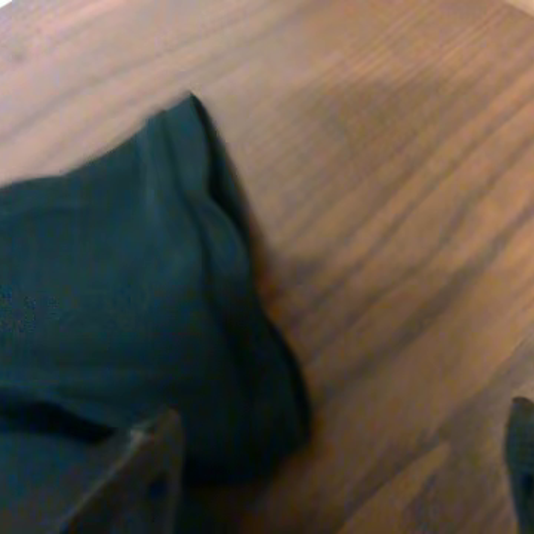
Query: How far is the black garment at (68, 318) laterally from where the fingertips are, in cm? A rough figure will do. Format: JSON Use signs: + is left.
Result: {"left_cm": 9}
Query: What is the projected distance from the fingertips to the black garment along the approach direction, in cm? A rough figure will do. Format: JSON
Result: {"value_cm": 7}
